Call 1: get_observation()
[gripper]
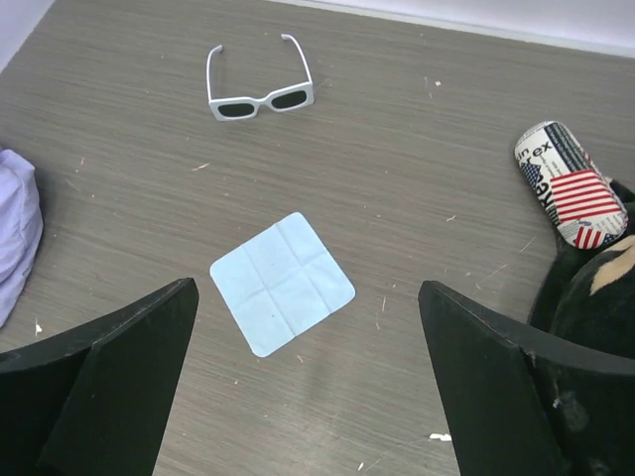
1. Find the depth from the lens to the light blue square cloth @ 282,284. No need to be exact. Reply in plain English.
Around 0.47 meters.
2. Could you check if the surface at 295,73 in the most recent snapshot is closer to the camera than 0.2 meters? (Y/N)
N
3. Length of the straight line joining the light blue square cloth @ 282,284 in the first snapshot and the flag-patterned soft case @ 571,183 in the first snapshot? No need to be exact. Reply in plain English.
Around 0.34 meters, point to point.
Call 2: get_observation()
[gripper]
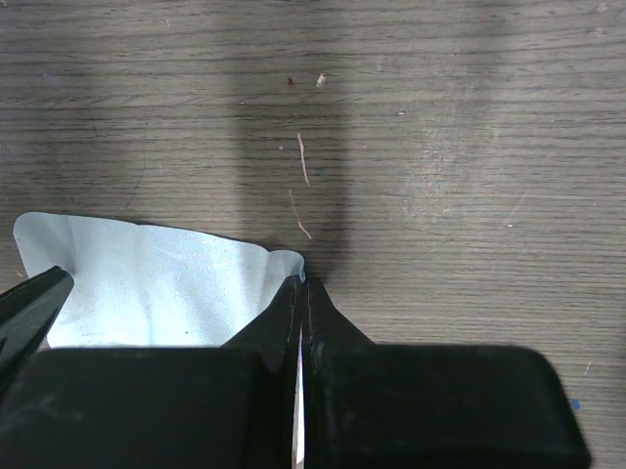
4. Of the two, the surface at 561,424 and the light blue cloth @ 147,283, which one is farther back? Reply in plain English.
The light blue cloth @ 147,283 is more distant.
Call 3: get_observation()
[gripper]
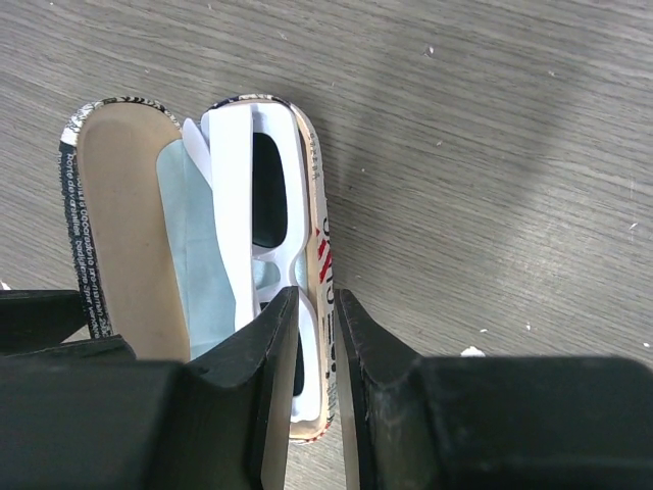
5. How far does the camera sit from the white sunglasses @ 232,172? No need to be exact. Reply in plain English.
Around 0.15 meters.
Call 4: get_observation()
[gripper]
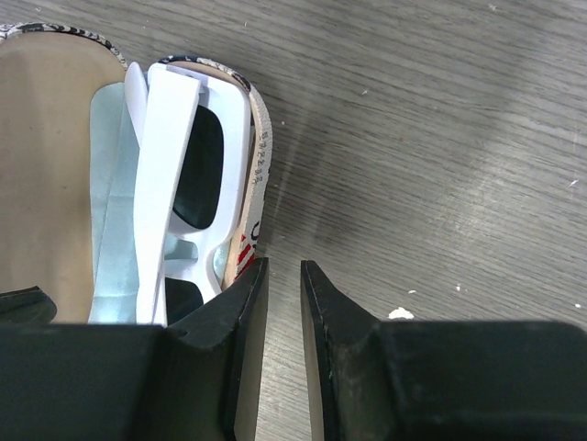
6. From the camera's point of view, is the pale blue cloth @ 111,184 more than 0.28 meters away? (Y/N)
N
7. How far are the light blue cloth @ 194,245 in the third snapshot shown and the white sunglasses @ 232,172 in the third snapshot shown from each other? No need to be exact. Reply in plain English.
That's roughly 0.04 meters.
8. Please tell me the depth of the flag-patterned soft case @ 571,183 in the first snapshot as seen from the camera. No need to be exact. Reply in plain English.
It's 0.42 meters away.
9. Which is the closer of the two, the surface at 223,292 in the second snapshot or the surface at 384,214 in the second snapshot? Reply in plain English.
The surface at 384,214 in the second snapshot.
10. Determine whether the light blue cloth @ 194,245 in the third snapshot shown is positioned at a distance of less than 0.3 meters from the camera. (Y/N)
Y
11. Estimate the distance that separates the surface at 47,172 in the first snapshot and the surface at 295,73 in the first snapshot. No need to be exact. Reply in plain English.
Roughly 0.40 meters.
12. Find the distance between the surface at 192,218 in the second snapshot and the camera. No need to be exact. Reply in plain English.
Close to 0.14 meters.
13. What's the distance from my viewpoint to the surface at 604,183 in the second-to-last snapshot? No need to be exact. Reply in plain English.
Looks like 0.15 meters.
